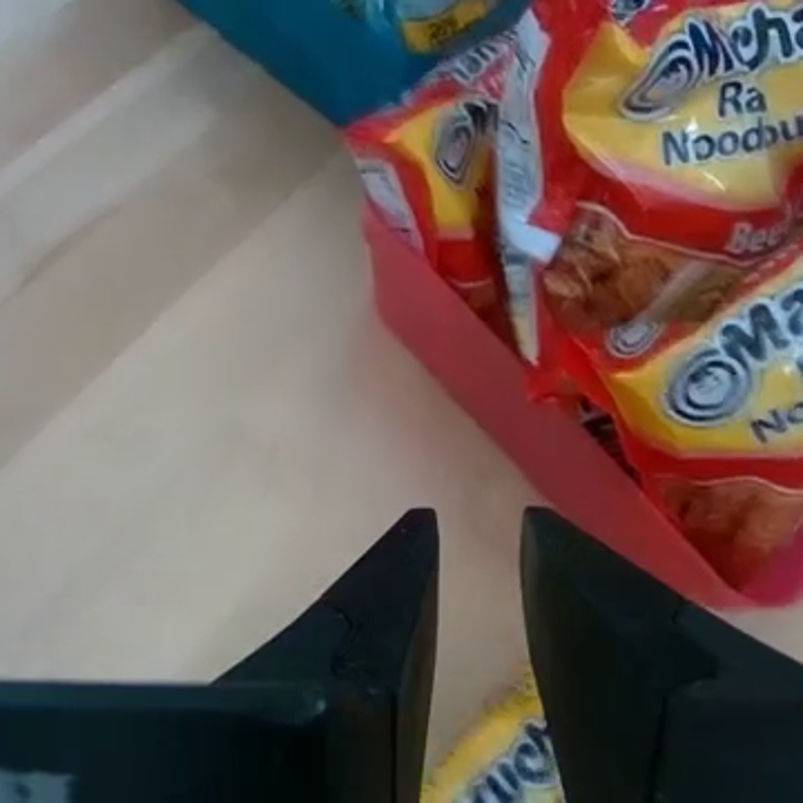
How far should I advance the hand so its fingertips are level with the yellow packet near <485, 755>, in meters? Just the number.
0.066
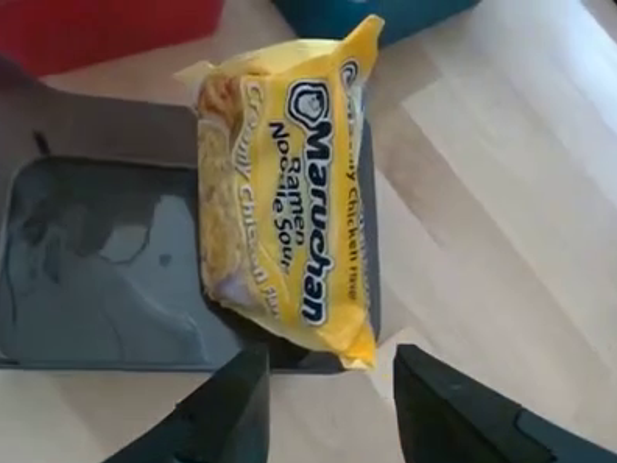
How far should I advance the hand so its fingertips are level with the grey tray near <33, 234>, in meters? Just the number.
0.175
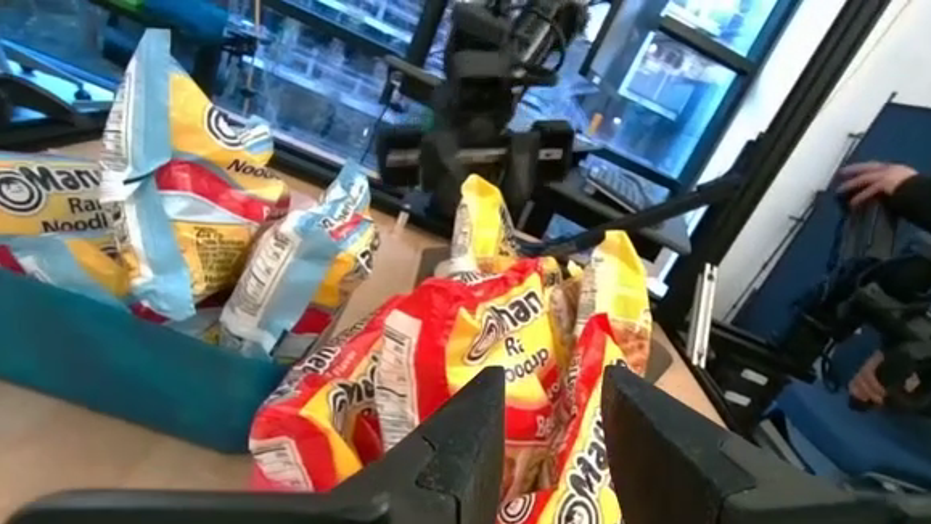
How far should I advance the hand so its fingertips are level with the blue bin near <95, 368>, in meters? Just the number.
0.115
